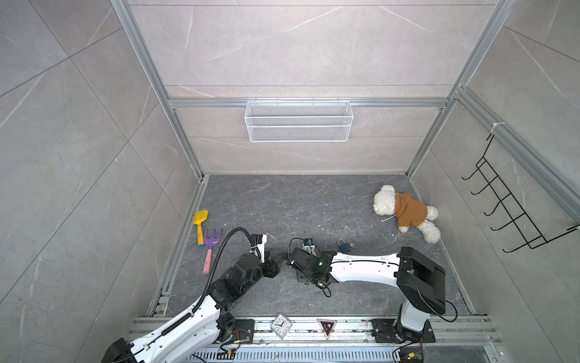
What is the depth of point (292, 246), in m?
0.958
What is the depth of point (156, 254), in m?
0.893
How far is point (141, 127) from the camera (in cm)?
79.9
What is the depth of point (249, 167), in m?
1.249
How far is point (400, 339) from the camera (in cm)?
72.5
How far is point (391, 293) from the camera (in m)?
0.835
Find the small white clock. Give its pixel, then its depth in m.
(281, 325), 0.747 m
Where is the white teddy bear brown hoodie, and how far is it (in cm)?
(408, 211), 97.8 cm
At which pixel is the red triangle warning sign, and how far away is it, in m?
(327, 325), 0.754 m
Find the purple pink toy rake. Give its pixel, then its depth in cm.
(213, 241), 95.7 cm
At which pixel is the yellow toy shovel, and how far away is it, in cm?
(201, 216), 103.3 cm
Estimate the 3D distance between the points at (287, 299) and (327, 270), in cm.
32.4
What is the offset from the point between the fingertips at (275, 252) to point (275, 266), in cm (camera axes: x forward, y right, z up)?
-8.9, 0.5, -2.4
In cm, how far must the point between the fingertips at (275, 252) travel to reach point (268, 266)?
10.6
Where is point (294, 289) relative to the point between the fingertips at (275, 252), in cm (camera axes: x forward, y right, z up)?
2.8, 7.0, -14.9
